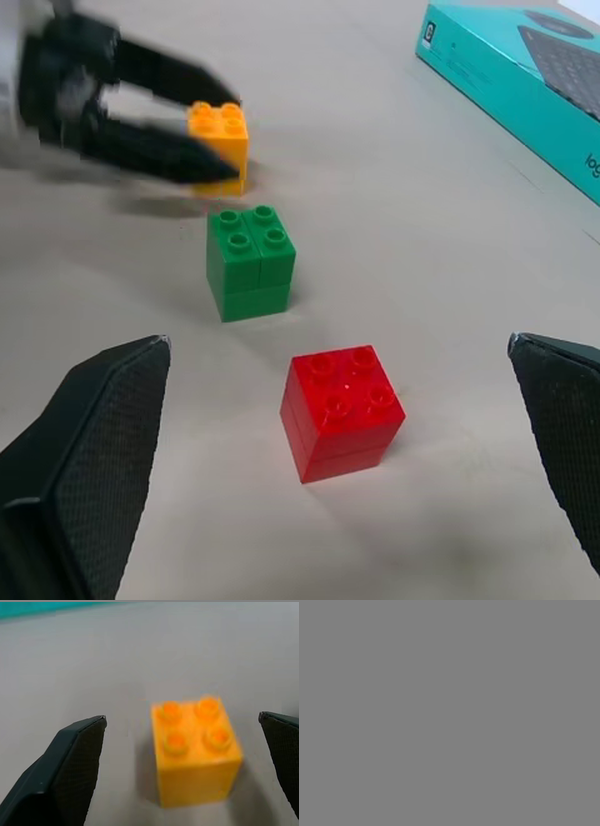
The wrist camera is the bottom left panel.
1. Quick check: width of the yellow cube seen at [195, 751]?
34 mm
2. Please report the distance between the lens and the yellow cube seen at [195, 751].
87 mm
3. From the image, estimate how long the yellow cube seen at [195, 751] really is.
47 mm
